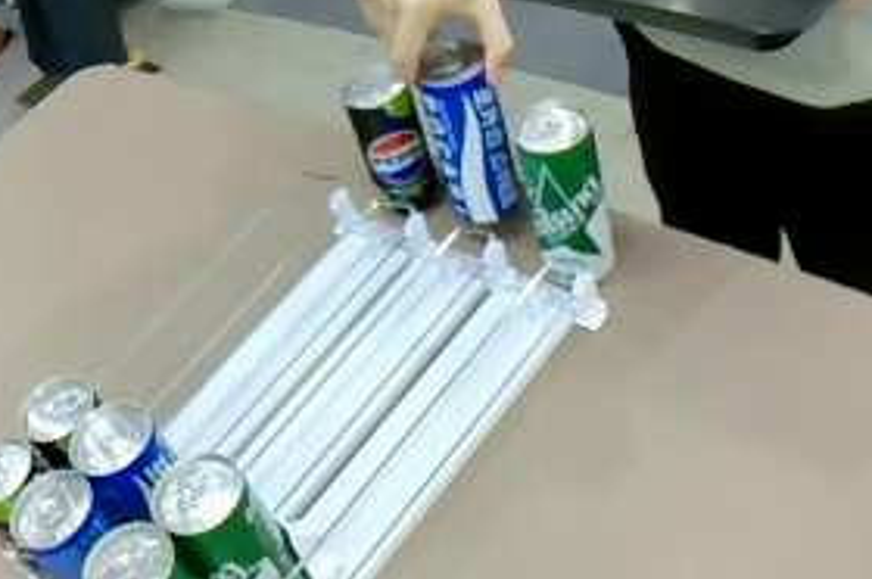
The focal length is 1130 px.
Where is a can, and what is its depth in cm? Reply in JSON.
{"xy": [456, 101], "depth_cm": 73.5}
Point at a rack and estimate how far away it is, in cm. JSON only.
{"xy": [365, 365], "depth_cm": 79.4}
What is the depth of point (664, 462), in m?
0.68
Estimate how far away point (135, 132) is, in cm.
108.1
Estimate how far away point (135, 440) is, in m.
0.62
